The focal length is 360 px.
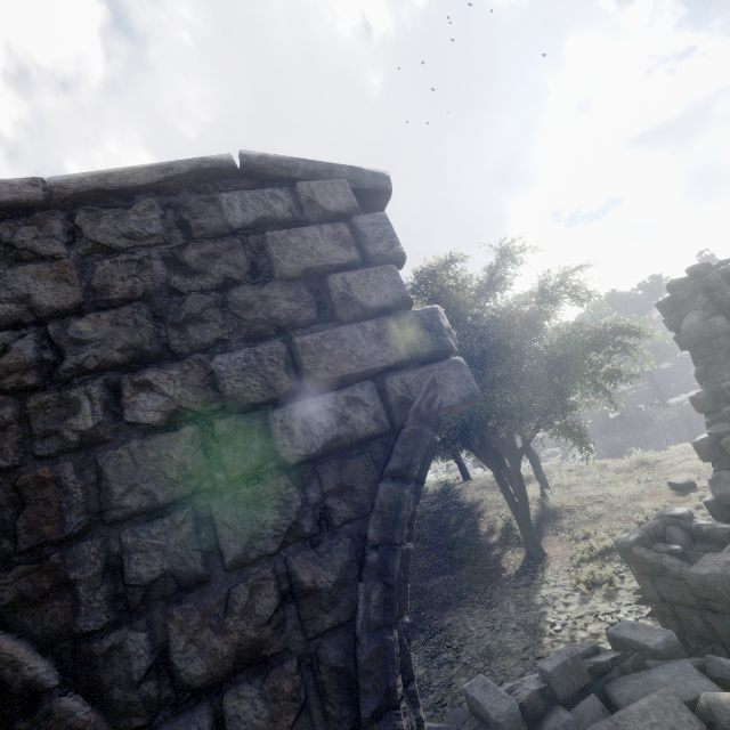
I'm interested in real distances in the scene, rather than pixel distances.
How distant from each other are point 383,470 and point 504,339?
852cm

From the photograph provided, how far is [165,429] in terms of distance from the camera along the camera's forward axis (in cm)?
200

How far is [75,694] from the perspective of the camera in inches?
58.8

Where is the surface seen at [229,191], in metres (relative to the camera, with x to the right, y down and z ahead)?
(-1.01, -1.30, 2.73)

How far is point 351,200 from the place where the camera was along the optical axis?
2.88m

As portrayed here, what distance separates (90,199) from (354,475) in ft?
8.27

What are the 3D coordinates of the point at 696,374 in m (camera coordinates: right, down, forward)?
(7.04, 0.21, 7.75)

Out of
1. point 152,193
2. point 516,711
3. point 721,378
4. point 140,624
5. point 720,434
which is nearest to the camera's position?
point 140,624

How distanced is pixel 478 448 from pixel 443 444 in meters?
1.50

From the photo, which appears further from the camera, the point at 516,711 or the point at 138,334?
the point at 516,711

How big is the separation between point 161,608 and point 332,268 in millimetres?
2159

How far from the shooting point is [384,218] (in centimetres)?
288

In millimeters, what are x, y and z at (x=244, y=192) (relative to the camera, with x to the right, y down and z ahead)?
(-894, -1284, 2713)

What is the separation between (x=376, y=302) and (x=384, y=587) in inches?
67.3

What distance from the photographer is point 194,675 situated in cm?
163

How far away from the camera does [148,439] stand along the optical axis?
1.97m

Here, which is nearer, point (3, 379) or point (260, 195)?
point (3, 379)

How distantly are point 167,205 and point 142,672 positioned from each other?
106 inches

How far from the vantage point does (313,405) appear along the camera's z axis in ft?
7.07

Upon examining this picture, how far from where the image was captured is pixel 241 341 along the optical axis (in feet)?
7.50

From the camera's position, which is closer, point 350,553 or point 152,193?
point 350,553

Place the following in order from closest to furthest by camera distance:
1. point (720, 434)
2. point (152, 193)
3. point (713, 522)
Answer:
1. point (152, 193)
2. point (713, 522)
3. point (720, 434)

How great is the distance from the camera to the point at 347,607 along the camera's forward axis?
184cm
